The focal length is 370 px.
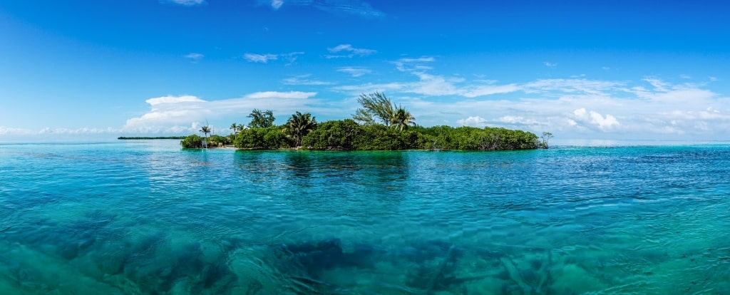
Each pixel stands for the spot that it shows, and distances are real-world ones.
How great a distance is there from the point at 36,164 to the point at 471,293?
45914 millimetres

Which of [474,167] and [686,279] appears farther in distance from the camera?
[474,167]

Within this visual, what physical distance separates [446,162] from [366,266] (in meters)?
32.0

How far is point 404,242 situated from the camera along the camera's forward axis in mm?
10227

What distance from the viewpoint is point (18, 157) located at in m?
47.9

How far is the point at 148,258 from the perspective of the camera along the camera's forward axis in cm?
911

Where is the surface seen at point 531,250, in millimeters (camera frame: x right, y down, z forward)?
(4360, 2698, 9578)

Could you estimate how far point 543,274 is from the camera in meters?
8.03

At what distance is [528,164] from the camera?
3606 centimetres

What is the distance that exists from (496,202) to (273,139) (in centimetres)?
6232

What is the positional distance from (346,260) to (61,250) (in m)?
7.82

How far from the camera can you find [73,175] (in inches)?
1064

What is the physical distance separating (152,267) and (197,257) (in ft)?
3.18

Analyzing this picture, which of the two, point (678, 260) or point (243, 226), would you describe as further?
point (243, 226)

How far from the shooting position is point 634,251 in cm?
954

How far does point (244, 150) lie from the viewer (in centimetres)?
7044

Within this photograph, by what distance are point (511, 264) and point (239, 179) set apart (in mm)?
19961

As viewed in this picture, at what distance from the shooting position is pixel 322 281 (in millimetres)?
7574

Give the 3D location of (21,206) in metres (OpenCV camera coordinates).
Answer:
(-14.84, 2.54, 15.81)

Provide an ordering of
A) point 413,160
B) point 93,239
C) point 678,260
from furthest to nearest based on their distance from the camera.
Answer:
1. point 413,160
2. point 93,239
3. point 678,260

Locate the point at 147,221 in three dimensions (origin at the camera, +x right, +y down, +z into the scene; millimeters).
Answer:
(-7692, 2606, 12914)

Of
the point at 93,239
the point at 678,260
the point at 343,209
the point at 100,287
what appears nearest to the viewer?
the point at 100,287

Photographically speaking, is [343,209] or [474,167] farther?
[474,167]
